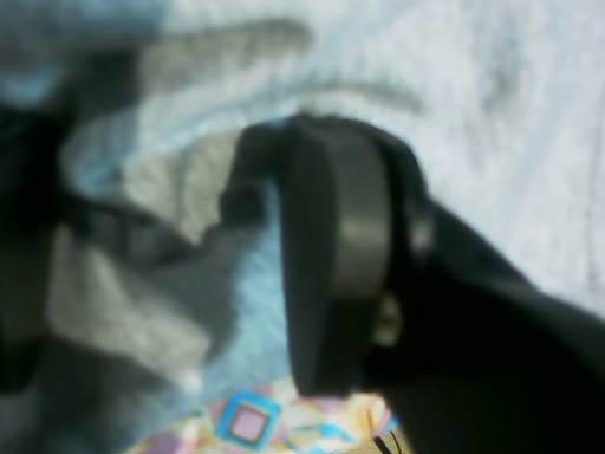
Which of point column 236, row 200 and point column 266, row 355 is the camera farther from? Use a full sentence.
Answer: In terms of distance to the camera, between point column 236, row 200 and point column 266, row 355 the larger belongs to point column 266, row 355.
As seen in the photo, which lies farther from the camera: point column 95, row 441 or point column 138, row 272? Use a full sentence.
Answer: In terms of distance to the camera, between point column 95, row 441 and point column 138, row 272 the larger belongs to point column 95, row 441.
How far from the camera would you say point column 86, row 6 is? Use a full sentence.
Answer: From where the picture was taken, point column 86, row 6 is about 0.088 m away.
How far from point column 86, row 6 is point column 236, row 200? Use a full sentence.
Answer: The direct distance between point column 236, row 200 and point column 86, row 6 works out to 0.041 m.
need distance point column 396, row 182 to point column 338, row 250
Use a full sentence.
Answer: The segment joining point column 396, row 182 and point column 338, row 250 has a length of 0.012 m.
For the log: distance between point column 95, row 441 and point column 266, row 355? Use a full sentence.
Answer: The distance separating point column 95, row 441 and point column 266, row 355 is roughly 0.041 m.
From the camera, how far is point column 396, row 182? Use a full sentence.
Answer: From the viewpoint of this photo, point column 396, row 182 is 0.087 m away.
